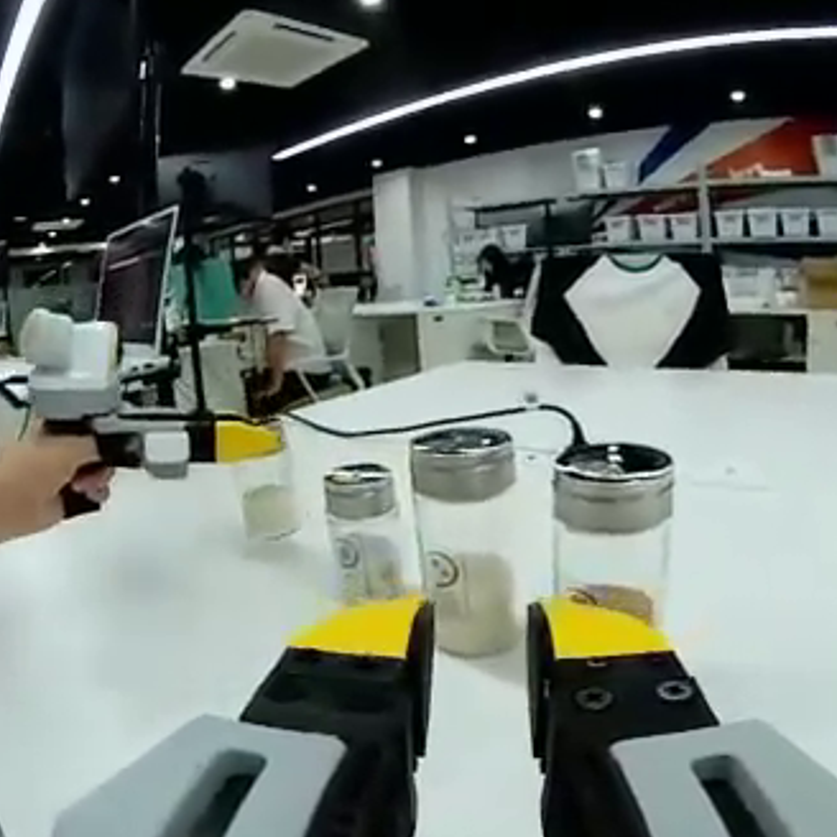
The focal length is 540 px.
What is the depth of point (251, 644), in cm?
27.4
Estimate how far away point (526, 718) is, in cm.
21.5
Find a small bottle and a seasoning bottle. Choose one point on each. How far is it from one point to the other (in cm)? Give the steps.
Small bottle: pixel (460, 463), depth ≈ 25.6 cm
Seasoning bottle: pixel (613, 488), depth ≈ 20.4 cm
Difference across the image ≈ 6.2 cm
Depth difference = 25.6 - 20.4 = 5.2 cm
Total distance = sqrt(difference across the image^2 + depth difference^2) = sqrt(6.2^2 + 5.2^2) = 8.1 cm
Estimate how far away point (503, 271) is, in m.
4.68
